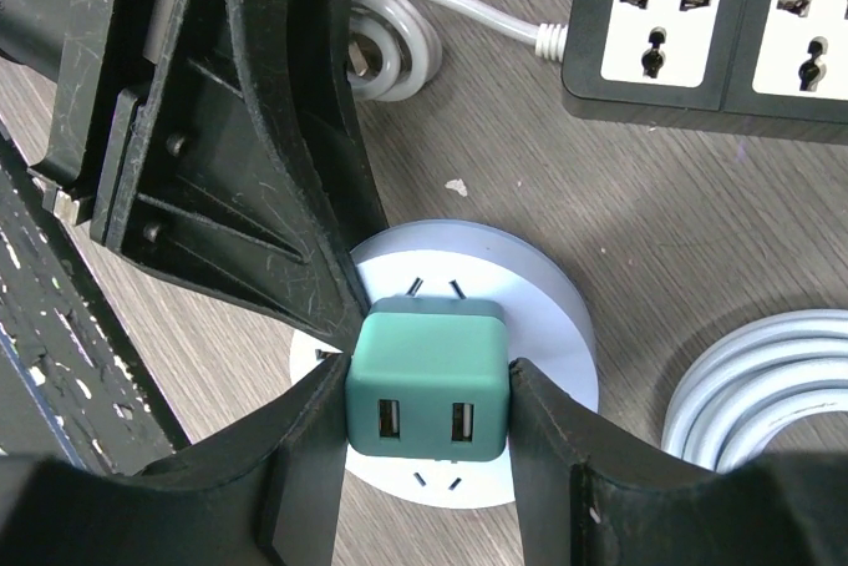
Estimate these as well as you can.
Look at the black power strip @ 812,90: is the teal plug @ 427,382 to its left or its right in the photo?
left
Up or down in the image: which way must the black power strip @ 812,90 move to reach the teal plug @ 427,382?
down
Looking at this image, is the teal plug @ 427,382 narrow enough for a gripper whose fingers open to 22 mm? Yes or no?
no
